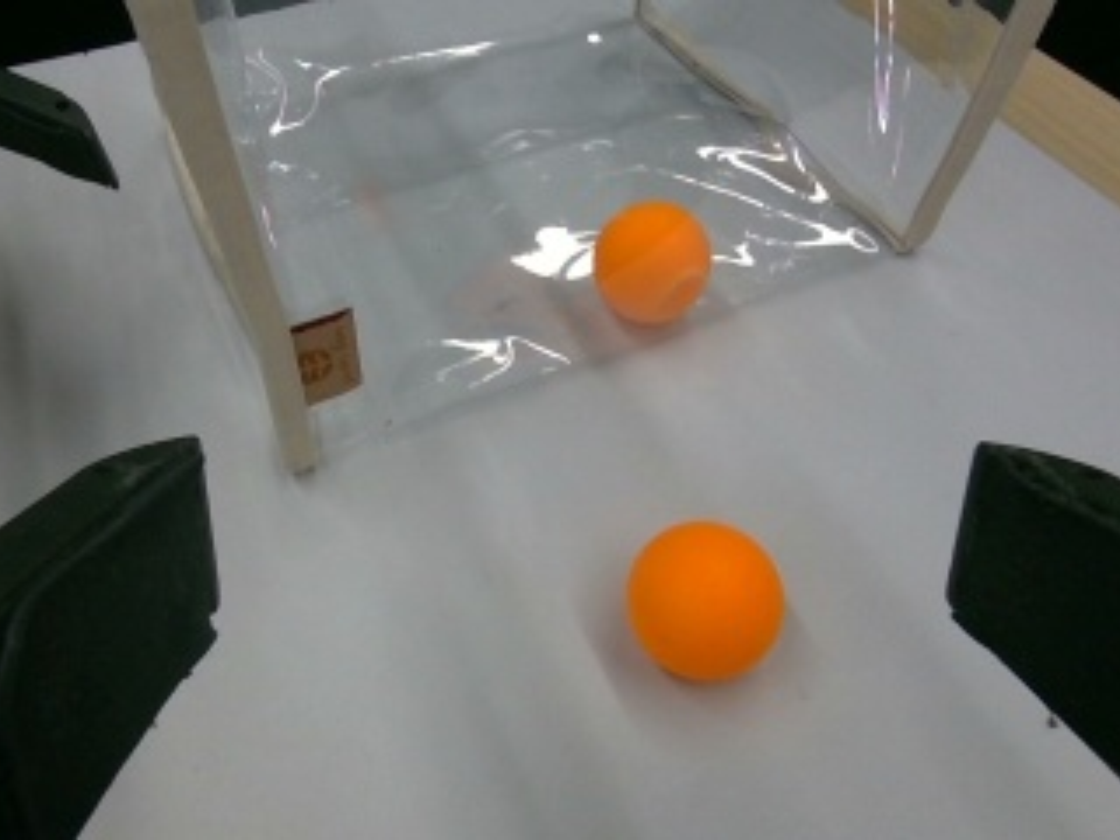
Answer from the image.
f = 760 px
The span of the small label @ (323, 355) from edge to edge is 1.7 centimetres.
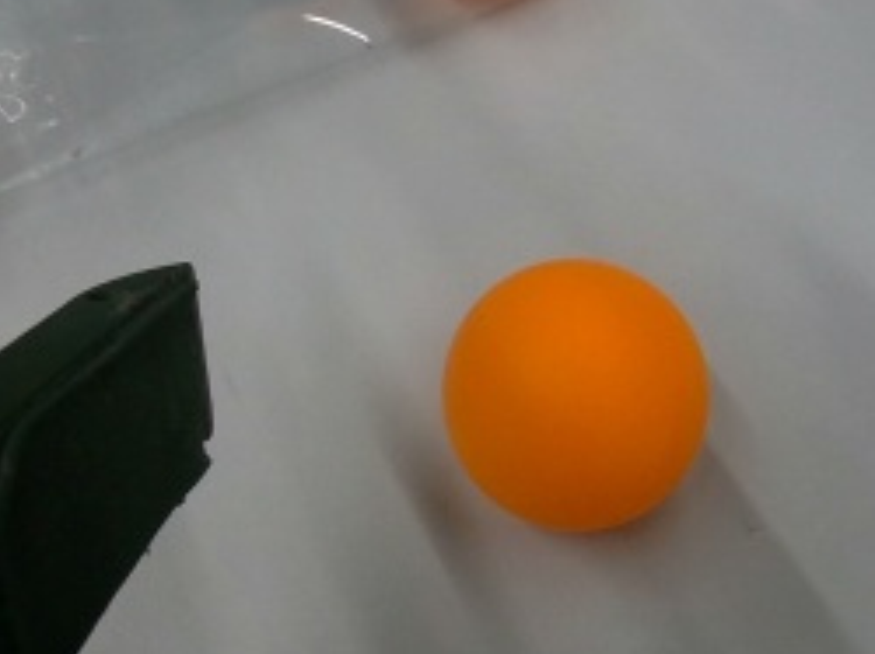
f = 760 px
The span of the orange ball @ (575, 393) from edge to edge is 3.8 centimetres.
